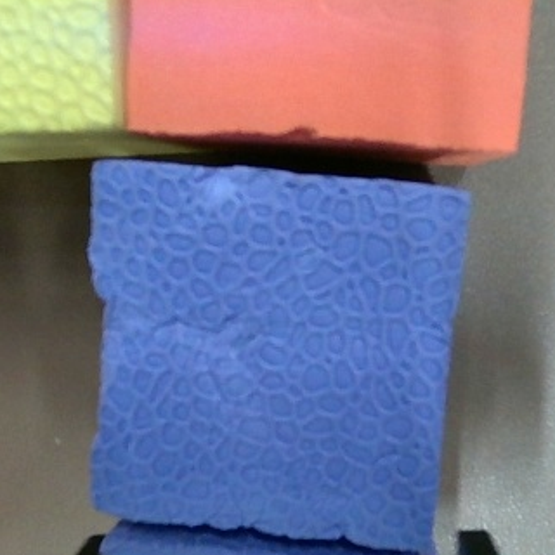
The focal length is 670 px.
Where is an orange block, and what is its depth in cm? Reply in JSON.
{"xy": [314, 16], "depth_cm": 10.1}
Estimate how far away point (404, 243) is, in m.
0.104
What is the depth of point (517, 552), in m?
0.172
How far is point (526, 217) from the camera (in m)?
0.159
